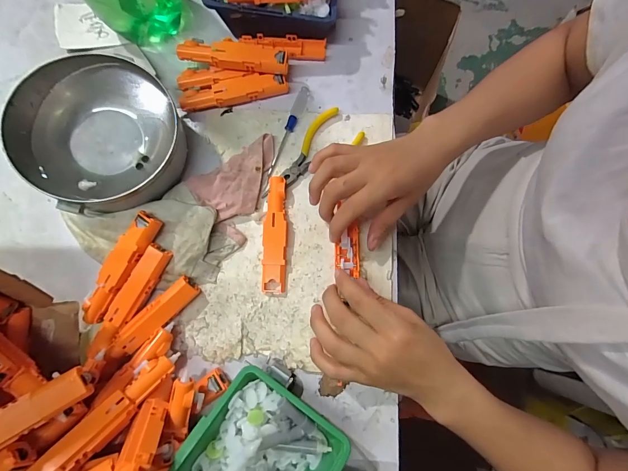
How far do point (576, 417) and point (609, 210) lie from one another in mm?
662

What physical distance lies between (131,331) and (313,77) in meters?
0.331

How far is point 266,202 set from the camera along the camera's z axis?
0.345m

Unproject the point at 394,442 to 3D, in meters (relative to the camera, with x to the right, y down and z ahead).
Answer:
(0.074, 0.190, 0.294)

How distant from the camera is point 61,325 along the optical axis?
29.4 cm

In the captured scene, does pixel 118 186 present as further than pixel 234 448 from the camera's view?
Yes

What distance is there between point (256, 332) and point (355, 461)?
5.79 inches

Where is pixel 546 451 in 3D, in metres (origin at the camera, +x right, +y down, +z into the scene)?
(0.195, 0.181, 0.269)

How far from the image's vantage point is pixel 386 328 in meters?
0.250

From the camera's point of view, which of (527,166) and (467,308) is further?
(467,308)

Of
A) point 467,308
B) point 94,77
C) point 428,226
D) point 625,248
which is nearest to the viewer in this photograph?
point 625,248

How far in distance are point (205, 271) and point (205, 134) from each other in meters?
0.158

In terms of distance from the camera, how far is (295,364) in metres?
0.310

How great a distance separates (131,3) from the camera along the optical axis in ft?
1.123

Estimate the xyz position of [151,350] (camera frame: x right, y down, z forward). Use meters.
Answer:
(-0.149, 0.105, 0.293)

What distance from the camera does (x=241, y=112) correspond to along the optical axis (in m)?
0.370

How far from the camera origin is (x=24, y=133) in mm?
294

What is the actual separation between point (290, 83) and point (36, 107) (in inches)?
9.93

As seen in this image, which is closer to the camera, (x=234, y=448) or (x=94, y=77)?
(x=234, y=448)

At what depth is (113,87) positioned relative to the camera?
31.3cm

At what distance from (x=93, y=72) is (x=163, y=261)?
0.635ft

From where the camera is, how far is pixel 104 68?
0.308m

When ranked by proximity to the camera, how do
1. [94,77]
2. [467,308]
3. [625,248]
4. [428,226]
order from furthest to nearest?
[428,226] → [467,308] → [94,77] → [625,248]
